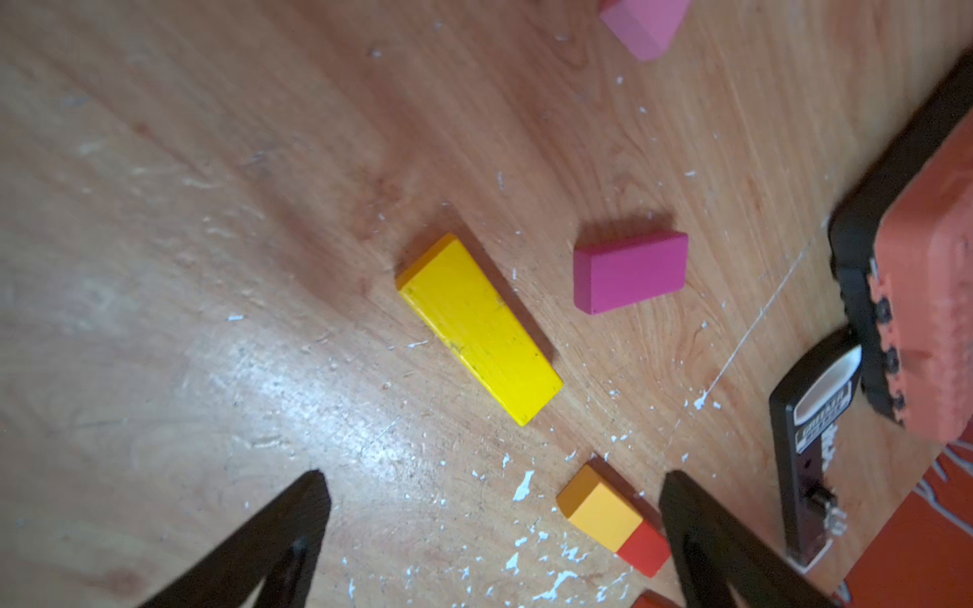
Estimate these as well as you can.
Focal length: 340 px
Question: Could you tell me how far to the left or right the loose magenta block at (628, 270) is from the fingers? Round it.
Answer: Right: 7 centimeters

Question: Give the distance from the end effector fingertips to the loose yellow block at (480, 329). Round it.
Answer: 6 centimeters

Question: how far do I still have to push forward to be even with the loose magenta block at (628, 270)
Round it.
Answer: 9 centimeters

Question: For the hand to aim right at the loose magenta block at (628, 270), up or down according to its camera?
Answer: Up

